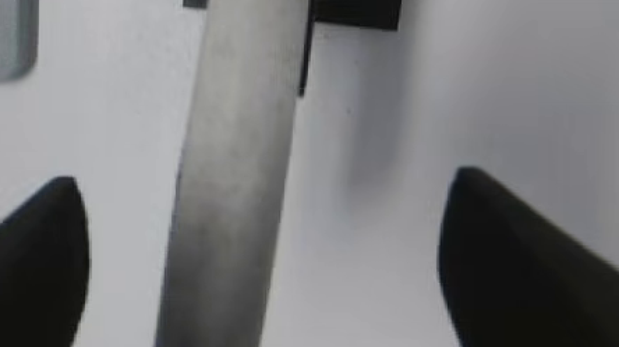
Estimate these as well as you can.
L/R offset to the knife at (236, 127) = left 5 mm
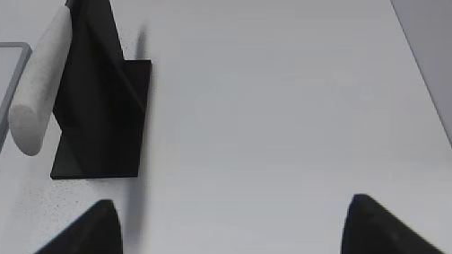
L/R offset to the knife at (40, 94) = left 115 mm
